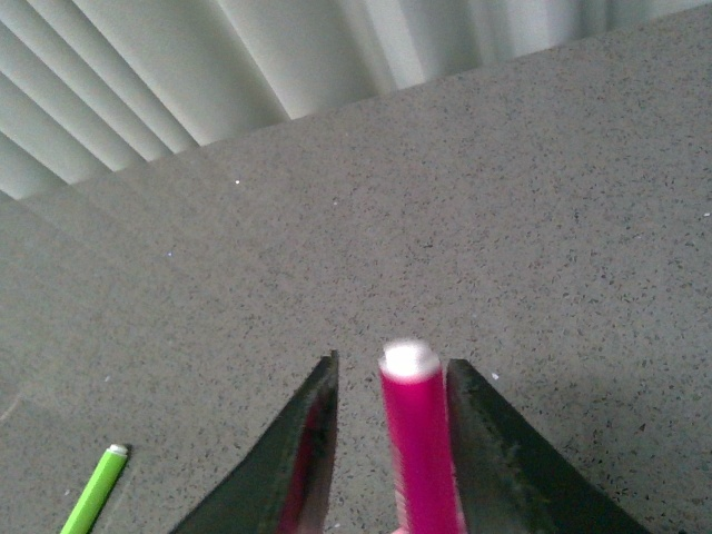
Is the tool center point of the end effector to the left of the green marker at (x=97, y=490)?
no
Consider the pink pen at (x=418, y=472). Is the green marker at (x=97, y=490) to its right or its left in the image?
left
Which way, closer to the camera or farther from it, must the green marker at (x=97, y=490) be carried to arrive at the pink pen at (x=418, y=472)?
closer
